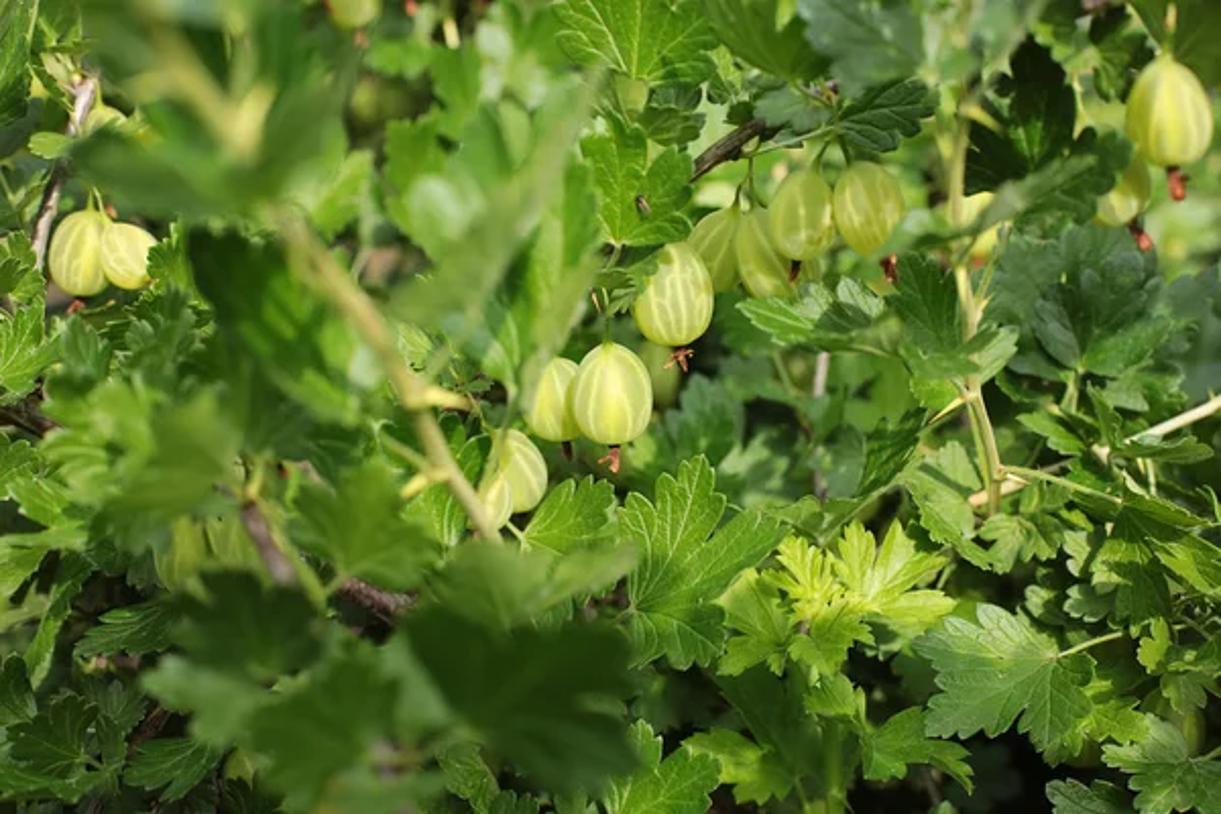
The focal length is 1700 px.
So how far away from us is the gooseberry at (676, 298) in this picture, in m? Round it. 0.31 m from the camera.
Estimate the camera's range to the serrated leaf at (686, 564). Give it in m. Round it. Around 0.31 m.
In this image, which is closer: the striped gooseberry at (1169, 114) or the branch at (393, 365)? The branch is closer to the camera.
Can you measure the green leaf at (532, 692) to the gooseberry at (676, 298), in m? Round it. Around 0.11 m.
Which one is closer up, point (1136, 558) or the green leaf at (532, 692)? The green leaf at (532, 692) sits closer.
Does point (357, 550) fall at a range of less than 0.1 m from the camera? No
